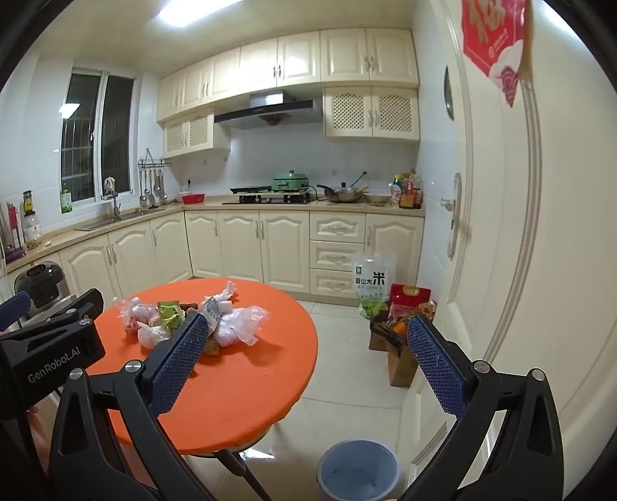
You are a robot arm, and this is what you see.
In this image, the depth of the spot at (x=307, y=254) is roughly 1.87 metres.
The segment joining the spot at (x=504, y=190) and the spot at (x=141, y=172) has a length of 2.83 metres.
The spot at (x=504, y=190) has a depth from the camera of 0.31 metres.
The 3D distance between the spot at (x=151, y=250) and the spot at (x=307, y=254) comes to 1.35 metres.
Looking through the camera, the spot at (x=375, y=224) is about 1.65 metres away.
